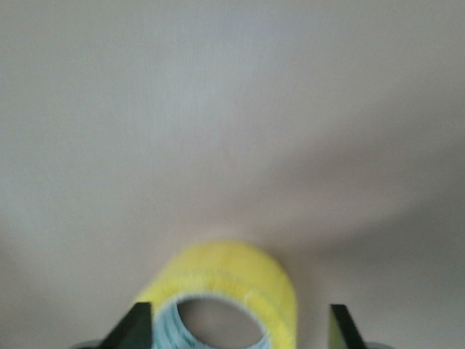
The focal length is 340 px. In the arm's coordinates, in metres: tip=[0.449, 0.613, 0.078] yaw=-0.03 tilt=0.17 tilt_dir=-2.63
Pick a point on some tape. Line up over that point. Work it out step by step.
Tape: at (246, 287)
Where the gripper would land: (257, 278)
Gap right in the picture ≈ -0.005 m
Gap up in the picture ≈ -0.001 m
Picture right, in the arm's axes = (cos(yaw), sin(yaw)) = (cos(-0.03), sin(-0.03)) = (1.000, -0.030)
Picture up, in the arm's axes = (-sin(yaw), cos(yaw)) = (0.030, 1.000)
Move = gap right · picture right + gap up · picture up = -0.005 · (1.000, -0.030) + (-0.001) · (0.030, 1.000) = (-0.005, -0.001) m
Goal = tip + move = (0.449, 0.613) + (-0.005, -0.001) = (0.444, 0.612) m
Length of the move = √((-0.005)² + (-0.001)²) = 0.005 m
Lined up before moving (within 0.02 m)? 0.005 < 0.02, so yes
